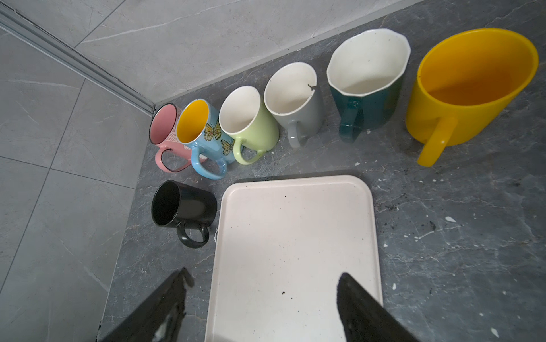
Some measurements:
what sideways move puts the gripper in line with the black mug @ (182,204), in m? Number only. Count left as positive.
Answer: +0.132
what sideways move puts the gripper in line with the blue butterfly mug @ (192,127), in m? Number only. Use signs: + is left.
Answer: +0.133
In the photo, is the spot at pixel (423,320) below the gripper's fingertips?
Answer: yes
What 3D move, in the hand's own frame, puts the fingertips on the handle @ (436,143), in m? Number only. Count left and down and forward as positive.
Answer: [-0.181, -0.024, +0.121]
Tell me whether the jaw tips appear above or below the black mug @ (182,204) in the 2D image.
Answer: below
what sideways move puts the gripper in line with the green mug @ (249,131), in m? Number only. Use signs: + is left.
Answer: +0.015
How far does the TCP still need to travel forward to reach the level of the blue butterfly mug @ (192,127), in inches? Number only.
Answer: 12.7
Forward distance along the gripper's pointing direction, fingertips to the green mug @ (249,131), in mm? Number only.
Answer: 233
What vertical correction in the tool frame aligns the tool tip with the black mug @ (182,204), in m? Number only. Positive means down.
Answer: +0.112
